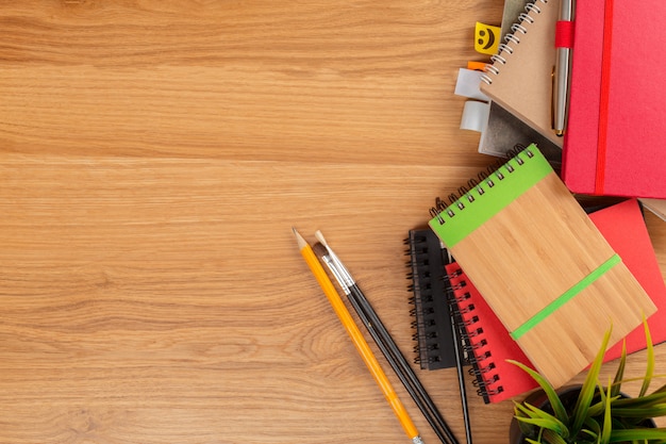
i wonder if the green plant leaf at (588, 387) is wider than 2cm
No.

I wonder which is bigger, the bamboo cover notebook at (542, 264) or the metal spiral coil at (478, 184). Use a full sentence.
Between the bamboo cover notebook at (542, 264) and the metal spiral coil at (478, 184), the one that would be longer end to end is the bamboo cover notebook.

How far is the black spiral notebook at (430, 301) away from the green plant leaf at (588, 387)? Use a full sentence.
The vector from the black spiral notebook at (430, 301) to the green plant leaf at (588, 387) has a length of 13.3cm.

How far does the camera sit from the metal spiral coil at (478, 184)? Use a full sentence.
The distance from the camera to the metal spiral coil at (478, 184) is 63.6cm.

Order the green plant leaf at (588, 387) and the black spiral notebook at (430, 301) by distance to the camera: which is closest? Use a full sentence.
Of the green plant leaf at (588, 387) and the black spiral notebook at (430, 301), nearest the camera position is the green plant leaf.

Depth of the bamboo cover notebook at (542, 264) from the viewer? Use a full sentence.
The bamboo cover notebook at (542, 264) is at a depth of 62.6cm.

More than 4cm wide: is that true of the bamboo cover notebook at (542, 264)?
Yes.

